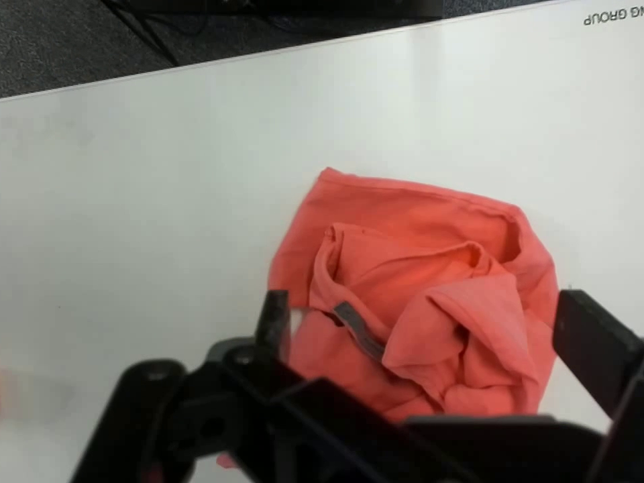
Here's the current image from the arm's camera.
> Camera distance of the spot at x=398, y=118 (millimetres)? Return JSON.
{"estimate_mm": 351}
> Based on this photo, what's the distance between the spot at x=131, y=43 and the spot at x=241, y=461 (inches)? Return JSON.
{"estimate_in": 44.8}
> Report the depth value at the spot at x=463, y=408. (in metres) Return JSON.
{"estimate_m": 0.296}
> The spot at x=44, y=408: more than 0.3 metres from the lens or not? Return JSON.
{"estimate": true}
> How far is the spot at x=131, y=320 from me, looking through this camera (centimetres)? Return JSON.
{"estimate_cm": 38.1}
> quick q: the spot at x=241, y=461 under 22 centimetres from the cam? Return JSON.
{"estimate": true}
